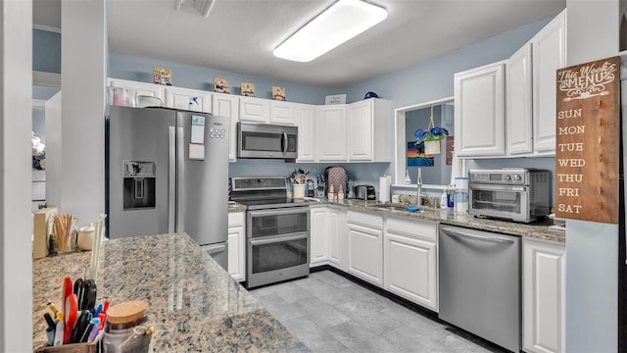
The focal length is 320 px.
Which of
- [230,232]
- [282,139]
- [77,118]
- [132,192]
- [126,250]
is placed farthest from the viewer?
[282,139]

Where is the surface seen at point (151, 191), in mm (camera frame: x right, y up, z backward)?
(-1346, -126, -2666)

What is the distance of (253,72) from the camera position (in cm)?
391

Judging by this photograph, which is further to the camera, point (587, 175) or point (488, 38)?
point (488, 38)

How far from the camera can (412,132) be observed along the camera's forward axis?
3.96 m

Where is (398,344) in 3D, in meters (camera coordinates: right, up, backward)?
(0.61, -1.21, -2.31)

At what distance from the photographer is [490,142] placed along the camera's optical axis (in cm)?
257

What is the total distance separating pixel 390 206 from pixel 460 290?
128 centimetres

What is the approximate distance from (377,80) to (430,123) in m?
0.94

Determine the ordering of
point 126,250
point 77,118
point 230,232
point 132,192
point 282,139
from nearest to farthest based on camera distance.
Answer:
1. point 126,250
2. point 77,118
3. point 132,192
4. point 230,232
5. point 282,139

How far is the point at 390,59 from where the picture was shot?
345cm

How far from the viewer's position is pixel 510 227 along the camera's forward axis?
2.14 meters

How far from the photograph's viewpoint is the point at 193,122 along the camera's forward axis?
286cm

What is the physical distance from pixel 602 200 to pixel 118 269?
2.11 m

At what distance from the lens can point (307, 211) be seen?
12.3 ft

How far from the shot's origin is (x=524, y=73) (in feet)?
7.42

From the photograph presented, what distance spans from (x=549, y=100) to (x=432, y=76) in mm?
1501

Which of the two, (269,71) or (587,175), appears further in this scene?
(269,71)

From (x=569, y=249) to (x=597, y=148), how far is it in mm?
521

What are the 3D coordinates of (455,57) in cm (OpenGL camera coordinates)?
(141, 119, -321)

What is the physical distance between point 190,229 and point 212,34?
1.73 m

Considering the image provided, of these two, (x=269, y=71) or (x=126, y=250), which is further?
(x=269, y=71)

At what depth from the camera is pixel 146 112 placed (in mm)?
2617
